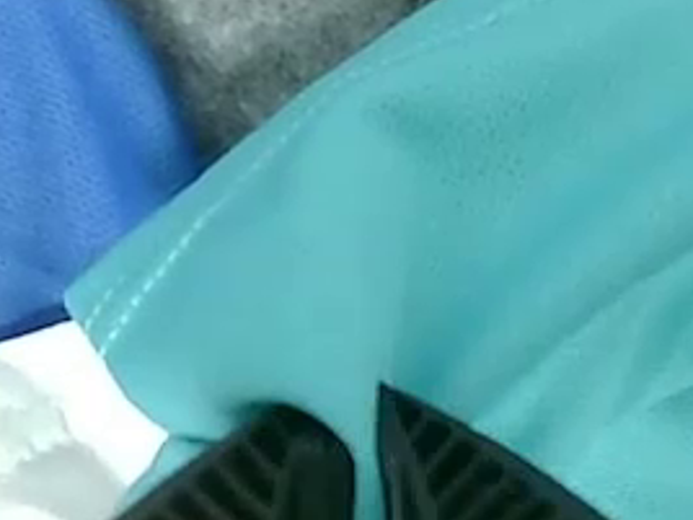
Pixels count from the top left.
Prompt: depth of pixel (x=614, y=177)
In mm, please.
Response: It's roughly 148 mm from the lens.

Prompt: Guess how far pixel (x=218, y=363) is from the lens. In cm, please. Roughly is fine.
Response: Close to 13 cm.

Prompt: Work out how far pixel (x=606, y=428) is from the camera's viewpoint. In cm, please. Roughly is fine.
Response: The camera is 16 cm from pixel (x=606, y=428).

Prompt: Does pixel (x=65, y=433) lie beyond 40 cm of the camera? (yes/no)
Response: No

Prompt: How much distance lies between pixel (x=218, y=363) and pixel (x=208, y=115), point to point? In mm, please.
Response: About 64 mm.

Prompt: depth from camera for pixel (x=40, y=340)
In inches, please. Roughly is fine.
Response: Maybe 7 in.

